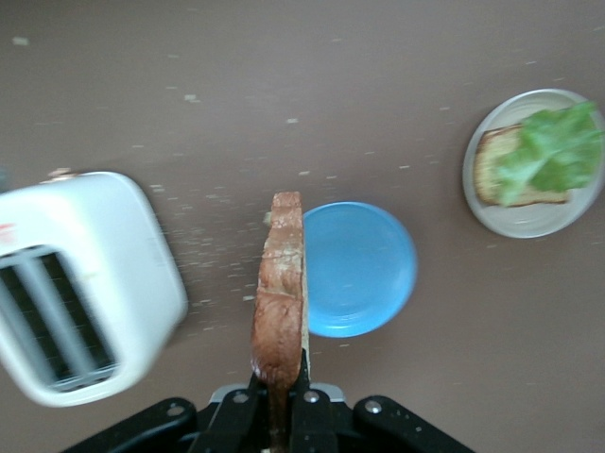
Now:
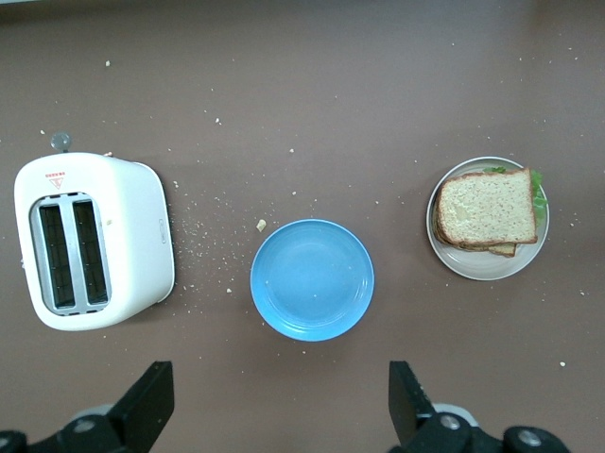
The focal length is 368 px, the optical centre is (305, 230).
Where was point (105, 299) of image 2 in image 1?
[113, 361]
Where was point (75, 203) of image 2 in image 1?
[38, 257]
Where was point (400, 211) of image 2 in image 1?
[432, 173]
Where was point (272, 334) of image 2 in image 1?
hidden
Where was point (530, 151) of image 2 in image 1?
[582, 70]
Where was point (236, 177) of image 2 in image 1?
[230, 166]
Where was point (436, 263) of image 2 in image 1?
[479, 226]
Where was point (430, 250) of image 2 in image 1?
[472, 213]
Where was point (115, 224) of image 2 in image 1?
[99, 275]
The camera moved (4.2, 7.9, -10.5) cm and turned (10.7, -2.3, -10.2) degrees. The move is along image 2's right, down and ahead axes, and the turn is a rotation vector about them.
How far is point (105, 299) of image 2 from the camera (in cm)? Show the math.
In image 1: (113, 361)
Lens distortion: small
Corrected for the turn = (113, 361) rotated by (-10.7, 2.3, 10.2) degrees = (90, 402)
Parallax in y = 402 - 299 = 103 px
Pixels from centre = 402 - 230 = 172 px
Depth = (focal length * move down - pixels from centre * move ahead) / parallax = (368 * 7.9 - 172 * (-10.5)) / 103 = (2907.2 - (-1806)) / 103 = 4713.2 / 103 = 45.8 cm
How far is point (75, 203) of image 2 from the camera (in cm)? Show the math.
In image 1: (38, 257)
Lens distortion: small
Corrected for the turn = (38, 257) rotated by (-10.7, 2.3, 10.2) degrees = (48, 279)
Parallax in y = 279 - 203 = 76 px
Pixels from centre = 279 - 230 = 49 px
Depth = (focal length * move down - pixels from centre * move ahead) / parallax = (368 * 7.9 - 49 * (-10.5)) / 76 = (2907.2 - (-514.5)) / 76 = 3421.7 / 76 = 45.0 cm
